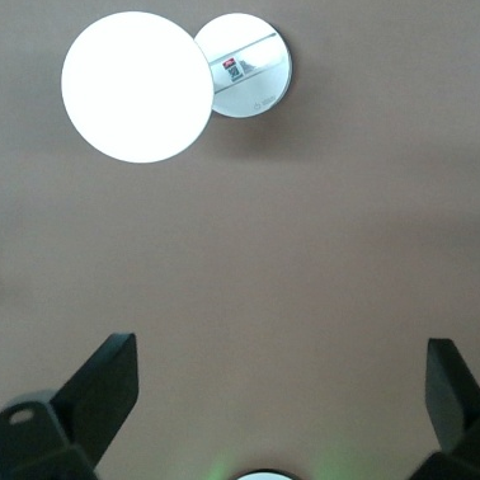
Suppose someone pokes the white desk lamp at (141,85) so it slides right in the picture; does it go away from the centre or toward the centre of the frame?
Toward the centre
Pushing the white desk lamp from its left side in the image, would it travel toward the middle or the edge of the photo?
The middle
